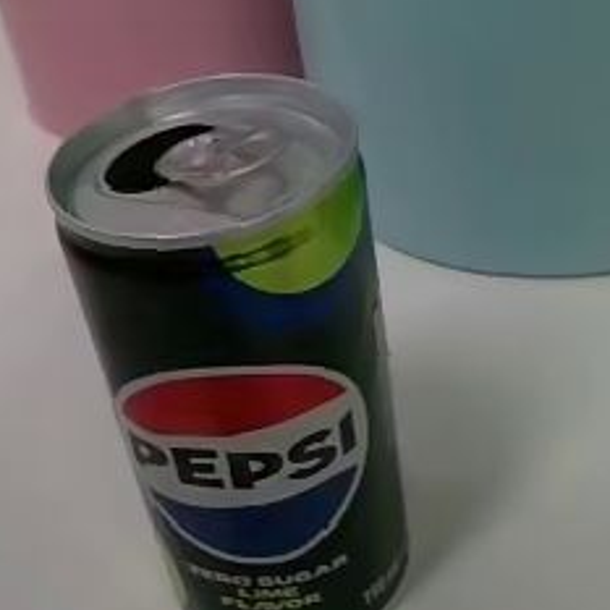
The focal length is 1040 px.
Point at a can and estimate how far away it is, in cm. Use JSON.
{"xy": [229, 278], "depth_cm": 15.3}
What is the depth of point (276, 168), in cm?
16.2
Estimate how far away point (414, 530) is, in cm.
22.4
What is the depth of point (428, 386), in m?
0.262
